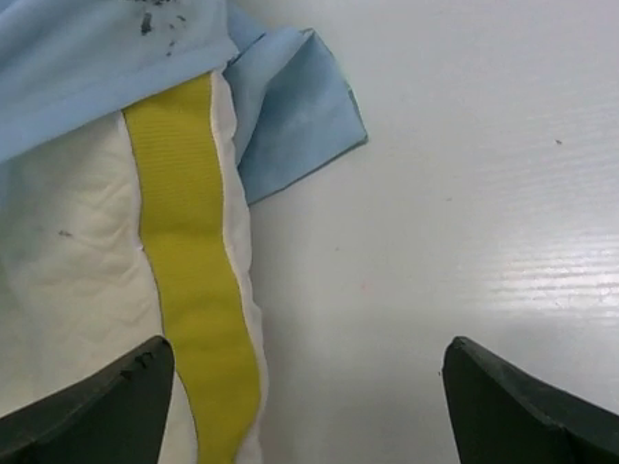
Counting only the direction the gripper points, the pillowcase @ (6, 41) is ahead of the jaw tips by 6cm.
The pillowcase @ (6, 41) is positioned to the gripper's left.
